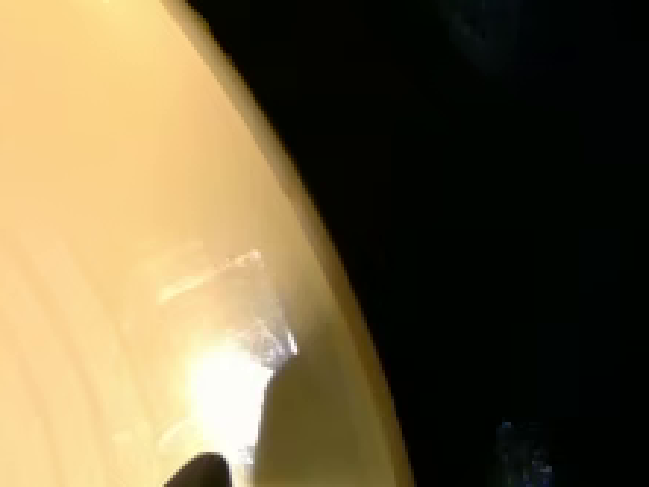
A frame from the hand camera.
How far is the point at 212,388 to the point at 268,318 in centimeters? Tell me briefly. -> About 1.1 cm, straight-line.
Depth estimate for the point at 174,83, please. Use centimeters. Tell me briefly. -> About 9.4 cm.
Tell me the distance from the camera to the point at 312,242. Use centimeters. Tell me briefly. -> Somewhere near 9.2 cm.
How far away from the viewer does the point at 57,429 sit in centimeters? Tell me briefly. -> Roughly 11.0 cm from the viewpoint.
